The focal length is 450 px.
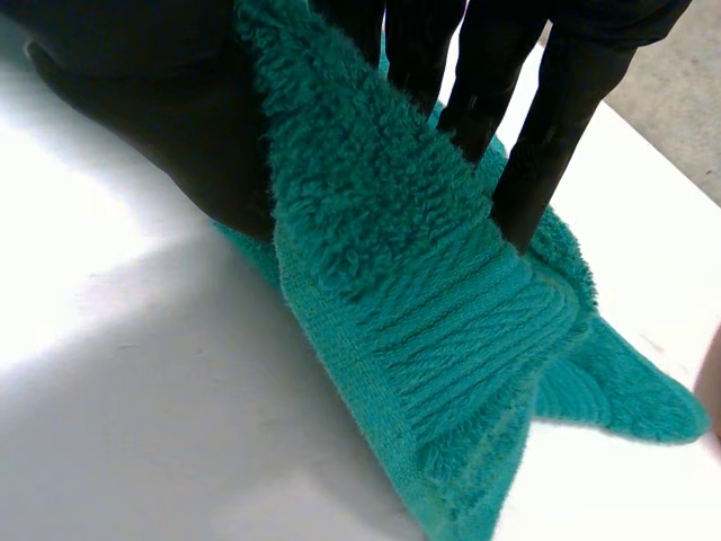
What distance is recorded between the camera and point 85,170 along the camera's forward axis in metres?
0.146

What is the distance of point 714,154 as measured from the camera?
50.3 centimetres

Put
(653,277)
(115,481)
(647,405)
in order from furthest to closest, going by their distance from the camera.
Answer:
1. (653,277)
2. (647,405)
3. (115,481)

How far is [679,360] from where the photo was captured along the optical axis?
0.824ft

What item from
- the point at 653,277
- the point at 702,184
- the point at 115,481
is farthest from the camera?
the point at 702,184

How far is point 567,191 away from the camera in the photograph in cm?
31.6

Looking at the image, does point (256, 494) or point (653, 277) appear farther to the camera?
point (653, 277)

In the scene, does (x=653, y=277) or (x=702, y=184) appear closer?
(x=653, y=277)

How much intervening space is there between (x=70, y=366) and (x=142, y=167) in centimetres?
7.4

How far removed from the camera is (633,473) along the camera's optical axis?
0.594ft

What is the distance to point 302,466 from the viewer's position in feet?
0.403

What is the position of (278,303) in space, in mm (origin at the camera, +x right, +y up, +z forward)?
(-26, -12, 148)

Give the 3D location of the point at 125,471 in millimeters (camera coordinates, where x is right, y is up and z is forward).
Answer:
(-55, -48, 104)

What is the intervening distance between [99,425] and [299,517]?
0.055m

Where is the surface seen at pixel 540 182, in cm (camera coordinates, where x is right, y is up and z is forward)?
(5.1, 2.4, 12.4)

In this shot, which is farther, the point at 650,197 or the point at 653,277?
the point at 650,197

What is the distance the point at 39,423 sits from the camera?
4.01 inches

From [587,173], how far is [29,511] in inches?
15.35

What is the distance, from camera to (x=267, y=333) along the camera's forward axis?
14.1 centimetres

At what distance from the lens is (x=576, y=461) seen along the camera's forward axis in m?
0.170

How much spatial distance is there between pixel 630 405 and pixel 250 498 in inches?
6.64

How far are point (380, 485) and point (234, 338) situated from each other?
6.1cm

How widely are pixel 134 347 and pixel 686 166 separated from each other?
62.3 centimetres
